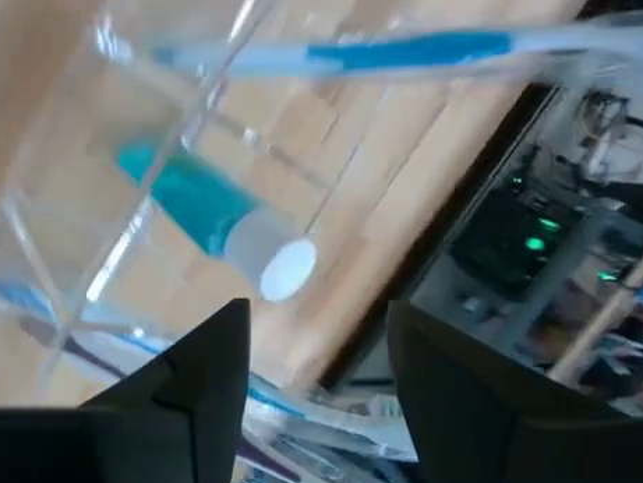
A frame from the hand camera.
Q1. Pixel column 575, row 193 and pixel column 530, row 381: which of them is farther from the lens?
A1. pixel column 575, row 193

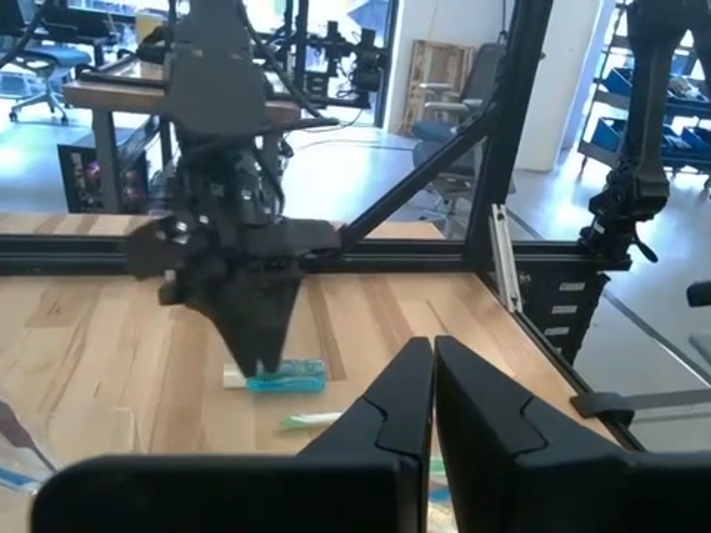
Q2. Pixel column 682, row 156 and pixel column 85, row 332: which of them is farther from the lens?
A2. pixel column 682, row 156

